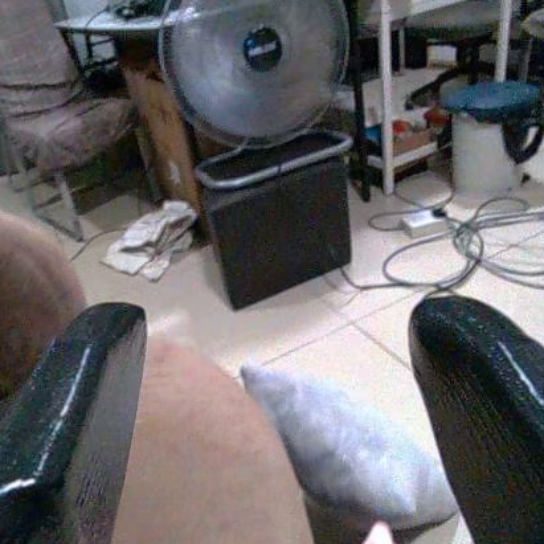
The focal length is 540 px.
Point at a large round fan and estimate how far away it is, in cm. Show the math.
Location: (254, 24)
Endpoints: (159, 50), (347, 50)
Apparent span = 347 − 159 = 188 px
Actual span ≈ 45.5 cm
Distance from the camera = focal length × actual span ÷ apparent span = 540 × 45.5 ÷ 188 = 130.7 cm
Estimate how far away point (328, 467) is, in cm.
63.6
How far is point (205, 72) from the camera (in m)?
1.252
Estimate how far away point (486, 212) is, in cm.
159.7
